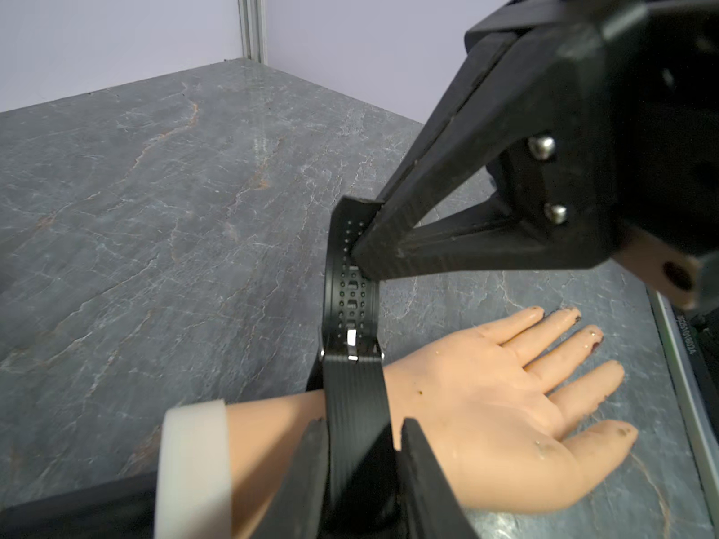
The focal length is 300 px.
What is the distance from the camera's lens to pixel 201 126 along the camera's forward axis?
39.3cm

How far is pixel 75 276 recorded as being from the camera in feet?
0.721

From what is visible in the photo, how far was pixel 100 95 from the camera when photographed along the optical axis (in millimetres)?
407

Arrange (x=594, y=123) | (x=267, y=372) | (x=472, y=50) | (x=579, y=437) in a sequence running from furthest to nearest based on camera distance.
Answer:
(x=267, y=372) > (x=579, y=437) > (x=472, y=50) > (x=594, y=123)

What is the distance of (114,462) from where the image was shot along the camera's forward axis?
0.153 meters

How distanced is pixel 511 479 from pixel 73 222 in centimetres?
34.9

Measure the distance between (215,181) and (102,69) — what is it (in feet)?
0.983

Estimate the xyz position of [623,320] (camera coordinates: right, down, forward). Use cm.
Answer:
(24.3, 4.3, 28.3)

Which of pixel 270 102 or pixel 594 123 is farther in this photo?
pixel 270 102

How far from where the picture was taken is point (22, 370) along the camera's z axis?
174 mm

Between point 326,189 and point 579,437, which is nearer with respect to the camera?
point 579,437

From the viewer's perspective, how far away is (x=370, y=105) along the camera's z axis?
0.545 m

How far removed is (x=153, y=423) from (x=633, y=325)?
15.05 inches

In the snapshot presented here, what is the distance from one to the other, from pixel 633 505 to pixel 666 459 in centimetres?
4.7

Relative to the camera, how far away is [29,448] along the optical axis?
0.498 ft

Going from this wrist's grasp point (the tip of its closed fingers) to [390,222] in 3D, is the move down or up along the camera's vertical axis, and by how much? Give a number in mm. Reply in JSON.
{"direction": "up", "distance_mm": 63}

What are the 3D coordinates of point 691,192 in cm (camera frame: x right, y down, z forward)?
(6.3, -1.4, 5.8)

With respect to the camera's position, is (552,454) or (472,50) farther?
(552,454)

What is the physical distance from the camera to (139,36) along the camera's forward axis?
0.446 meters

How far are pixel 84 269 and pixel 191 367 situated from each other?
0.122 metres

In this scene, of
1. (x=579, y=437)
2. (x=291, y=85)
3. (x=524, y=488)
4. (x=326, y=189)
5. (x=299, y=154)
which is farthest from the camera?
(x=291, y=85)

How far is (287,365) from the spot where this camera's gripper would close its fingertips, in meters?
0.117

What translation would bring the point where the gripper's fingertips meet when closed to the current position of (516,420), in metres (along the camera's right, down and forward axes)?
(0.070, 0.012, 0.038)

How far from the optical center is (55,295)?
208mm

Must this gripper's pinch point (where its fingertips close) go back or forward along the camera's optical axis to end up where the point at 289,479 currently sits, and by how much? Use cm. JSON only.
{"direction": "back", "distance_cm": 3.6}

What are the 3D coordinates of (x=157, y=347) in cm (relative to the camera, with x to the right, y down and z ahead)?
(-13.2, 4.8, 19.5)

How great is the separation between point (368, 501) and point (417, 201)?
0.070 metres
